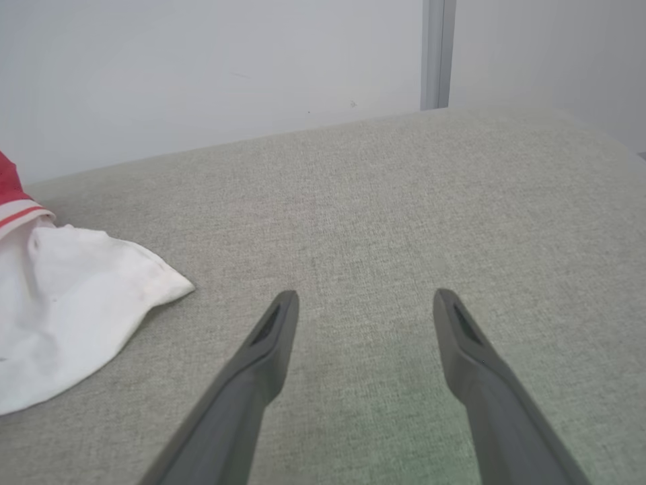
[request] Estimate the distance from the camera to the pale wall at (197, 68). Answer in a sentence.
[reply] The camera depth at the pale wall at (197, 68) is 43.2 centimetres.
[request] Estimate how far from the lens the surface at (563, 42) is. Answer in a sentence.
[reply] The surface at (563, 42) lies at roughly 47.8 centimetres from the camera.
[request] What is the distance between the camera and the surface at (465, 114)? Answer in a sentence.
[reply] The camera depth at the surface at (465, 114) is 30.7 centimetres.
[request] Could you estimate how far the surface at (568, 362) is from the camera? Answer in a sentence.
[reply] The camera depth at the surface at (568, 362) is 13.1 centimetres.
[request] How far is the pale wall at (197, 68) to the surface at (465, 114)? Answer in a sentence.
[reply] In the real scene, the pale wall at (197, 68) and the surface at (465, 114) are separated by 33.4 centimetres, point to point.
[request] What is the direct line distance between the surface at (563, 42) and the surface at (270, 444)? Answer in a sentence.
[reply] The Euclidean distance from the surface at (563, 42) to the surface at (270, 444) measures 66.1 centimetres.
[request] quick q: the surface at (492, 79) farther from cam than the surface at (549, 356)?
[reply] Yep
